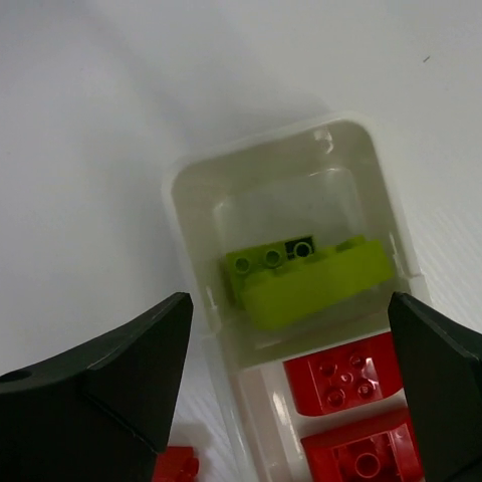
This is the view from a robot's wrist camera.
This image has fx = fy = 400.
(1) Which direction, left or right, aligns the end effector with the small red lego seen at (178, 464)?
Solution: Left.
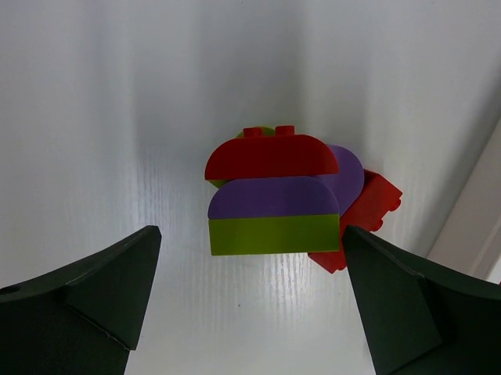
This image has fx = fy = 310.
(2) Which direction, left or right, aligns the end effector with the legos seen at (274, 211)?
Solution: Right.
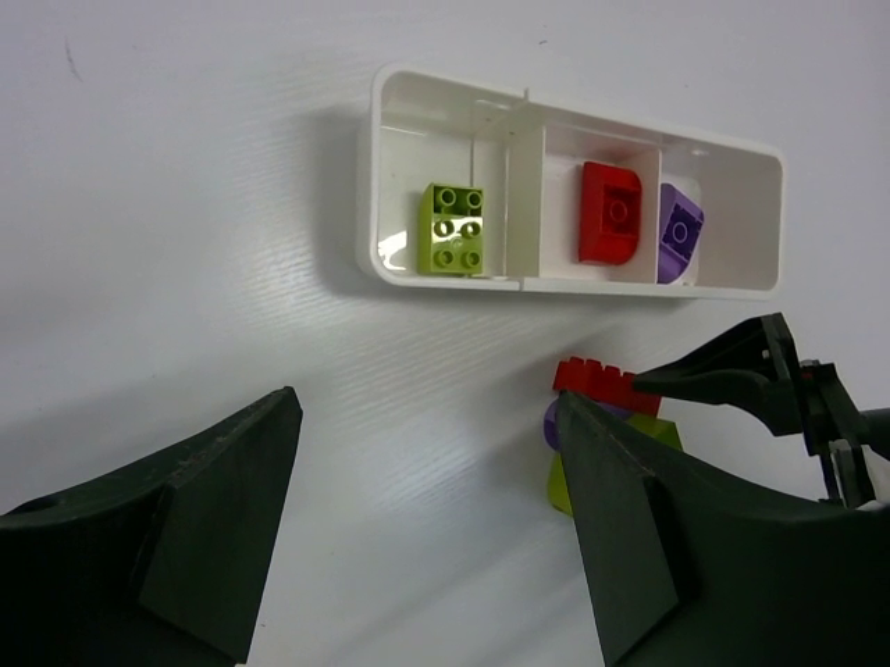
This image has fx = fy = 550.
(3) Which direction, left or right, aligns the end effector with the white three-compartment tray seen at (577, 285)?
Solution: Right.
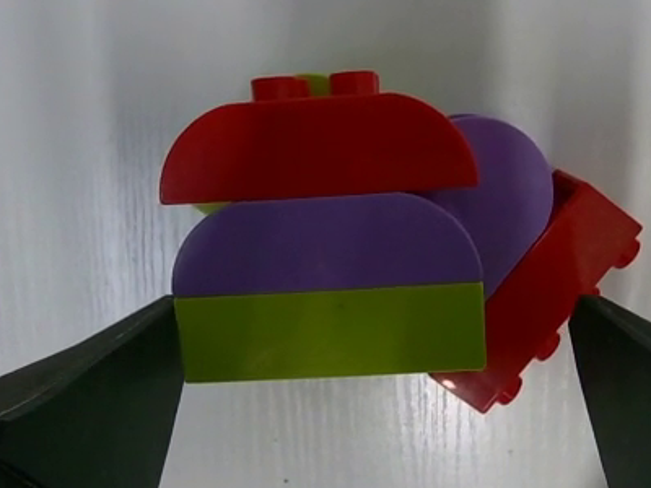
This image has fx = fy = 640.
(4) Which direction, left or right, aligns the end effector with the red arch?
Solution: Left.
